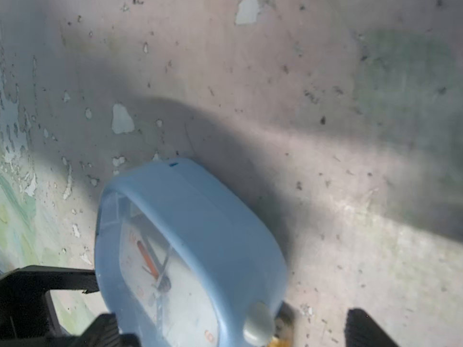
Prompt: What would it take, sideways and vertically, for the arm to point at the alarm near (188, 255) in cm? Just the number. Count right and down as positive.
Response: -1.3, -0.3

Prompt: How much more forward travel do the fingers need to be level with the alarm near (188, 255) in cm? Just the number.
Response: 2.3

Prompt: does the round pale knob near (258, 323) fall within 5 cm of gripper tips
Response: yep

